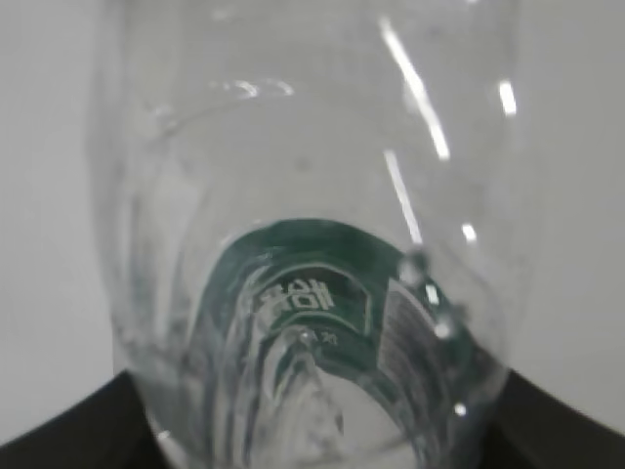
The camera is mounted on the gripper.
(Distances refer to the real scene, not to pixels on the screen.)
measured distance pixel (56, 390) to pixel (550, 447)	464 millimetres
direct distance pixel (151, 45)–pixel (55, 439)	341 millimetres
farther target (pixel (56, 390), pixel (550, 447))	pixel (56, 390)
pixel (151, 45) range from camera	356 millimetres
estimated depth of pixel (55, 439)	66 millimetres
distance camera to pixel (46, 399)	412 millimetres
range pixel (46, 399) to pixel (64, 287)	115 millimetres
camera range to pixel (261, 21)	354 millimetres
